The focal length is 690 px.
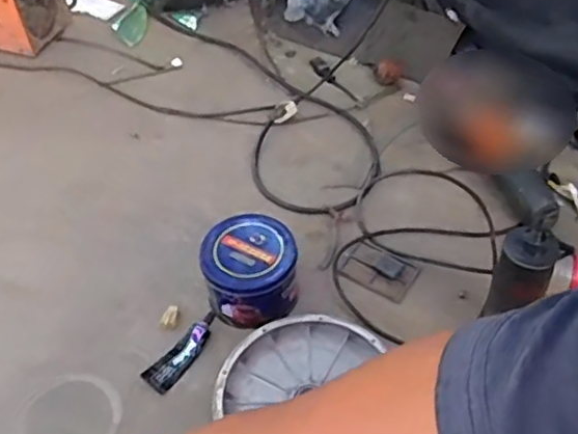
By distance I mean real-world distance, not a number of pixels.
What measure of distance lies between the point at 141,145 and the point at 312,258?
348 mm

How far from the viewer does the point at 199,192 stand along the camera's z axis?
3.420ft

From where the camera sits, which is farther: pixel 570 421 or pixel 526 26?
pixel 526 26

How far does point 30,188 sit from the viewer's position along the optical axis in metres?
1.070

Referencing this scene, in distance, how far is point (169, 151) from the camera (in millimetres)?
1093

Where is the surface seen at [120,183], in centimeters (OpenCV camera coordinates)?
(-25.7, -5.2, 106.7)

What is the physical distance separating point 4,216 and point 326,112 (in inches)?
20.24

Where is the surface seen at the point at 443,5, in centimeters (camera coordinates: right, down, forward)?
(26.6, -36.2, 116.0)

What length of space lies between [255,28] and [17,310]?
648 millimetres

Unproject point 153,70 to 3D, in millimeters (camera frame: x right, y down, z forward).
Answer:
(-239, -260, 1220)

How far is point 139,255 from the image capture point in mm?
989

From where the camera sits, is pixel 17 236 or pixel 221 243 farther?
pixel 17 236

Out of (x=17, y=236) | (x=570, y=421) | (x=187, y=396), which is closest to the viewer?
(x=570, y=421)

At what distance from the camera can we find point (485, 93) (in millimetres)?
1051

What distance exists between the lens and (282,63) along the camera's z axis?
4.009ft

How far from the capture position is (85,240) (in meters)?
1.010

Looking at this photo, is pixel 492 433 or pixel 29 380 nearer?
pixel 492 433

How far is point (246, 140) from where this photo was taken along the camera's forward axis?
1086mm

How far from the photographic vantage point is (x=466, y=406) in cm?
24.9

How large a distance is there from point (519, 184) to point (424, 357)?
0.717m

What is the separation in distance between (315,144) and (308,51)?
0.736 ft

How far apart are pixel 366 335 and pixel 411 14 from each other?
0.595 metres

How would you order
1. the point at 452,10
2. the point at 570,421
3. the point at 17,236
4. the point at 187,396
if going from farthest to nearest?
the point at 452,10
the point at 17,236
the point at 187,396
the point at 570,421
